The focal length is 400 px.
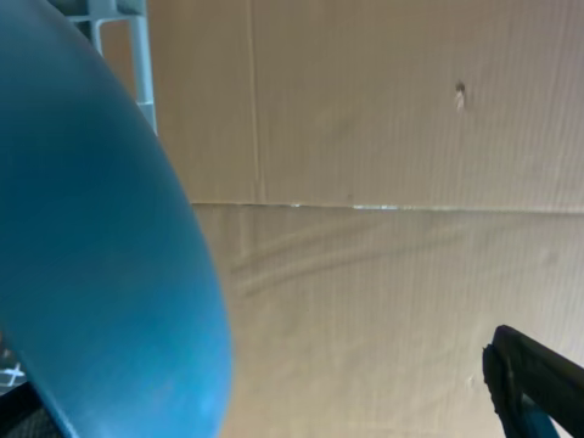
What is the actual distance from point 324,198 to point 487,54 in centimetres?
20.0

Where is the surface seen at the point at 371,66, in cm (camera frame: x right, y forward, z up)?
(7.4, 36.0, 14.1)

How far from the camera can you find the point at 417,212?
15.67 inches

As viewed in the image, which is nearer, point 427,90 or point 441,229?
point 427,90

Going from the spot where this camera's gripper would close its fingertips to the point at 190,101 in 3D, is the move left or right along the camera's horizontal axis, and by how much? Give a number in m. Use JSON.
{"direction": "left", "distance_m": 0.104}

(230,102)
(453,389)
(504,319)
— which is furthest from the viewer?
(453,389)

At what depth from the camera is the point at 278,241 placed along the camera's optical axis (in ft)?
1.415

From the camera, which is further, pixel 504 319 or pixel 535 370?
pixel 504 319

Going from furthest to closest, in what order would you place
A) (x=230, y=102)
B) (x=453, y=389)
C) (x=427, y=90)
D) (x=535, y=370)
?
(x=453, y=389), (x=230, y=102), (x=427, y=90), (x=535, y=370)

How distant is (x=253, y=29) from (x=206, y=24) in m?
0.045

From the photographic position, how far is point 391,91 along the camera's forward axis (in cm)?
36.5

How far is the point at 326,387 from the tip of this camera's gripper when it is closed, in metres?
0.427

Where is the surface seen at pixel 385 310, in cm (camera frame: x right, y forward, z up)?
(10.5, 43.9, -10.3)

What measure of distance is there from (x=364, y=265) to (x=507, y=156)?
7.02 inches

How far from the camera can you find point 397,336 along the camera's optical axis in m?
0.447

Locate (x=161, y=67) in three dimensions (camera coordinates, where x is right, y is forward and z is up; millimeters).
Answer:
(-127, 388, 148)

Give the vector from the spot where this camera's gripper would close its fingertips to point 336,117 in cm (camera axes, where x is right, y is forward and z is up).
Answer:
(4.0, 28.5, 13.2)

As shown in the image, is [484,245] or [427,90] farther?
[484,245]

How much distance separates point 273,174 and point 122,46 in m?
0.174

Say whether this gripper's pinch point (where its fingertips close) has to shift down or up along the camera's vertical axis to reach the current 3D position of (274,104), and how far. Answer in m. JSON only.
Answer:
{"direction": "up", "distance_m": 0.146}

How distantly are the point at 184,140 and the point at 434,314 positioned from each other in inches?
12.90

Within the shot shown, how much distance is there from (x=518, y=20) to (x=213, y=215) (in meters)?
0.344

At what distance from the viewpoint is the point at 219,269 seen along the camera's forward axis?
1.485 feet

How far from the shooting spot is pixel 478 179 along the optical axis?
1.243 ft

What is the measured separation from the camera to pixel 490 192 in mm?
381

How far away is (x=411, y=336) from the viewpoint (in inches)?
17.48

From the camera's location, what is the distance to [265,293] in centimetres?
45.4
